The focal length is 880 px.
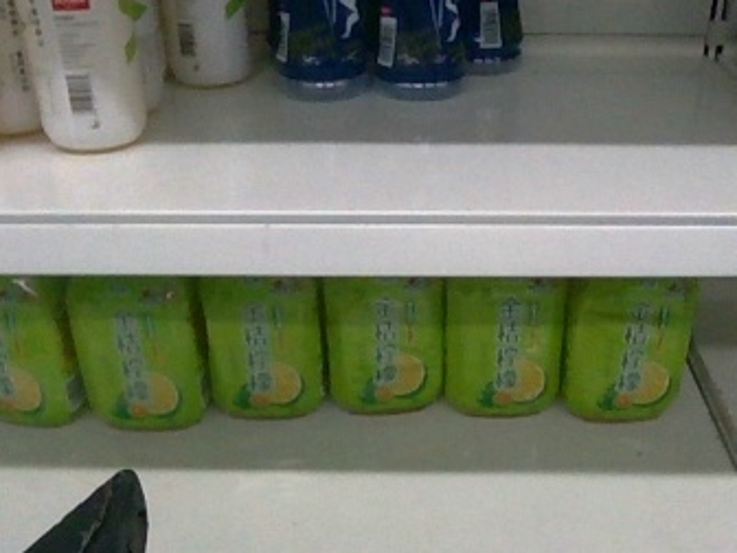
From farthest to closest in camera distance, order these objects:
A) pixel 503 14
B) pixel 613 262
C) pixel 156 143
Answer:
1. pixel 503 14
2. pixel 156 143
3. pixel 613 262

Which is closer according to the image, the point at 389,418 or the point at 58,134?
the point at 58,134

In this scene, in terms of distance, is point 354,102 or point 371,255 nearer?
point 371,255

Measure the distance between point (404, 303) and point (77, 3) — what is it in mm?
313

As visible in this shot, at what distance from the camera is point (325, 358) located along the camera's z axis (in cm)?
73.1

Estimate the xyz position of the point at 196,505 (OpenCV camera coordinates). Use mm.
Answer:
(-128, 170, 652)

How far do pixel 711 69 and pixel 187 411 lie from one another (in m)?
0.521

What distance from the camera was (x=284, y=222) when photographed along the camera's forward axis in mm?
482

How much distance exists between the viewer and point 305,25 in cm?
63.7

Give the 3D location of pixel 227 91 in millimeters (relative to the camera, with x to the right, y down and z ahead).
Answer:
(-109, -143, 680)

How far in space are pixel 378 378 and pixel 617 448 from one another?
20.2cm

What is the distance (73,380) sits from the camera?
72.2 cm

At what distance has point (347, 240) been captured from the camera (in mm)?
478

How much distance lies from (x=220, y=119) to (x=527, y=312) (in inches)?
10.70

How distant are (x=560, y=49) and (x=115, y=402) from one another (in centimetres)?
48.0

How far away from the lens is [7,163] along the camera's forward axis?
0.553 meters

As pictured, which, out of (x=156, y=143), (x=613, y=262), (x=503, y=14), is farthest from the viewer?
(x=503, y=14)

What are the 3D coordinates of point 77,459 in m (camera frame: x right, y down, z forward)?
(-0.230, 0.145, 0.700)

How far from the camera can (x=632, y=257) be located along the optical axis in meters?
0.474

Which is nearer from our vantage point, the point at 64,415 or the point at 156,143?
the point at 156,143

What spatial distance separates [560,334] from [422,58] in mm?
243

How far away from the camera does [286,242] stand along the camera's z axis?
0.480m

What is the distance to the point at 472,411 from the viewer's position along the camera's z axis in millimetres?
725
